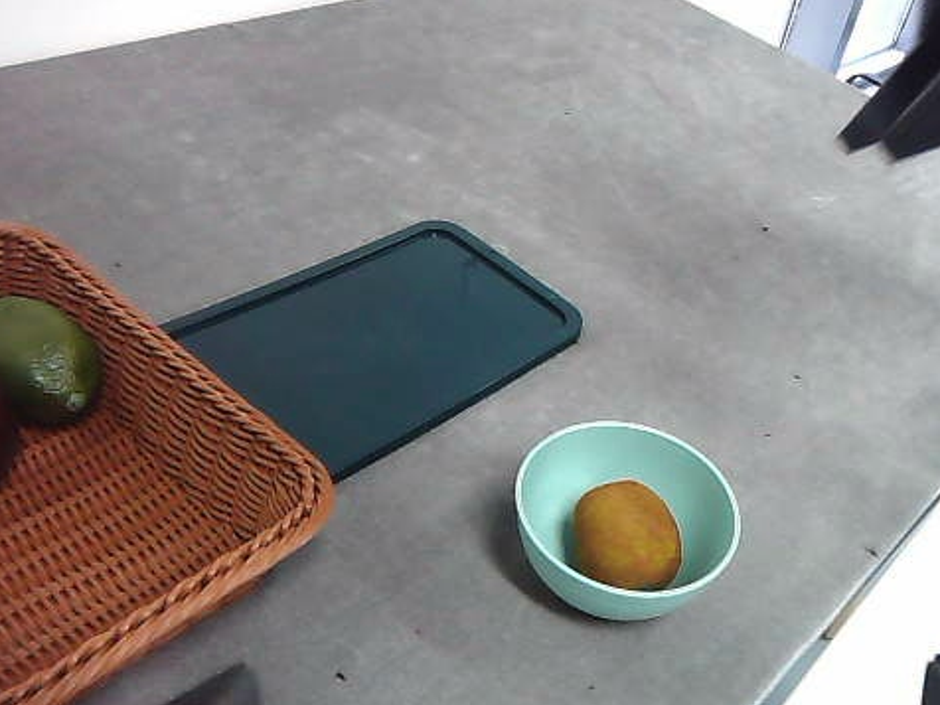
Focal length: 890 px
Question: Ignore everything else; how wide is the golden oval fruit? Roughly is fine.
Answer: 6 centimeters

Question: Say the depth of the wicker basket. Roughly is fine.
Answer: 45 centimeters

Question: how far is the desk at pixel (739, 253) from the wicker basket at pixel (149, 530) in real life
Roughly is fine.
Answer: 51 centimeters

Question: please estimate depth for the golden oval fruit
Roughly is fine.
Answer: 46 centimeters

